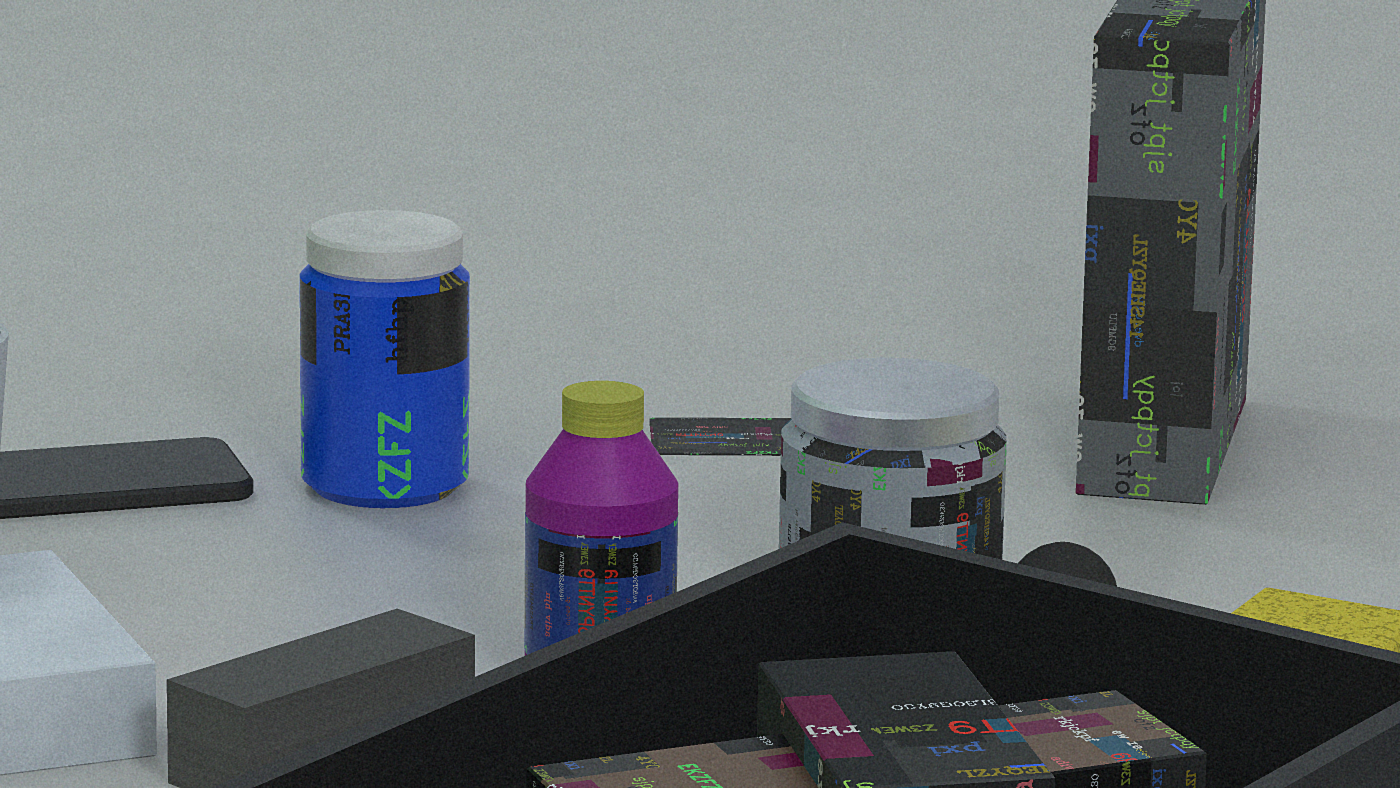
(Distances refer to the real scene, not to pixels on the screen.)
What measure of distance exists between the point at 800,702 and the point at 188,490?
52.4 centimetres

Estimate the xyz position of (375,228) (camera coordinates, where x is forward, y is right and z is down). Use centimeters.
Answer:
(203.6, -13.4, -6.8)

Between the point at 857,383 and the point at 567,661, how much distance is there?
0.275 m

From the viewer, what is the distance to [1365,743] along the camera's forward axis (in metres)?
1.576

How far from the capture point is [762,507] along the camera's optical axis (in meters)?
2.050

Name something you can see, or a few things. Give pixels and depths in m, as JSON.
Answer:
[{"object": "jar", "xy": [384, 359], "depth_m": 2.016}, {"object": "bottle", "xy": [597, 517], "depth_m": 1.788}]

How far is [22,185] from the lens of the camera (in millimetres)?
2557

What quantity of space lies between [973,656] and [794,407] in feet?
0.531

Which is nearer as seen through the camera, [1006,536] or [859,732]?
[859,732]

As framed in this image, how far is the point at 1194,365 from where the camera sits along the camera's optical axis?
80.60 inches

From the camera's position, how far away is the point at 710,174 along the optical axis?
2.605 meters

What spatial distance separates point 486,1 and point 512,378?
2.719 feet

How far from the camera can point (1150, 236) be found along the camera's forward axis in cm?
203.6

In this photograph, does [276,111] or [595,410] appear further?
[276,111]

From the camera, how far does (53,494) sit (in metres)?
2.023

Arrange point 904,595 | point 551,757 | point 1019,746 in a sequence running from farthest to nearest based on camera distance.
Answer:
1. point 904,595
2. point 551,757
3. point 1019,746

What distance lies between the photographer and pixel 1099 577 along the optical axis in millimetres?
1861

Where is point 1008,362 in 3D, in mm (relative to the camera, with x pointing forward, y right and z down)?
(2267, 142, -14)
